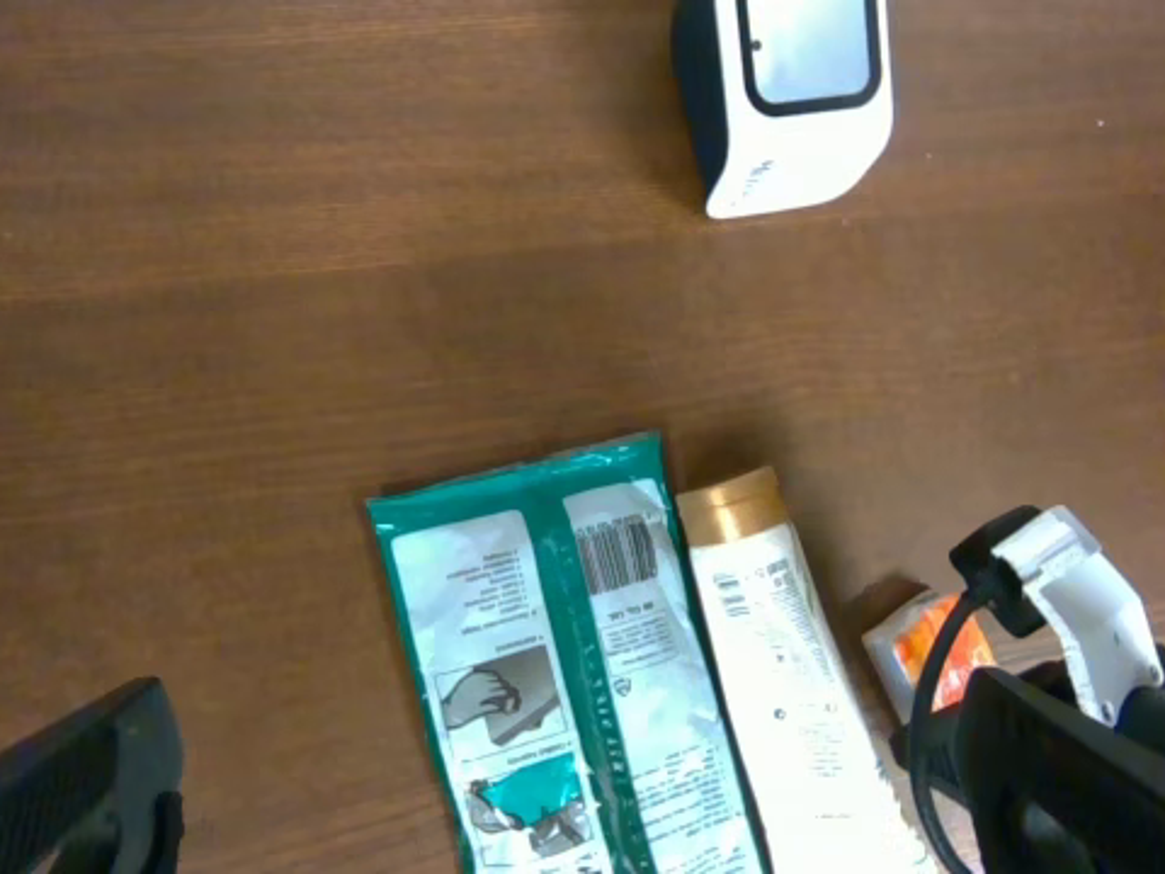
Is the 0.074 m finger gap wide enough to fit the barcode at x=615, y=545?
A. Yes B. No
A
Relative to the barcode at x=615, y=545, how far left/right, up/down and forward/back is the pale green packet at x=530, y=549, using the camera's directions?
A. 0.040 m right, 0.001 m down, 0.009 m back B. 0.040 m left, 0.001 m down, 0.009 m back
B
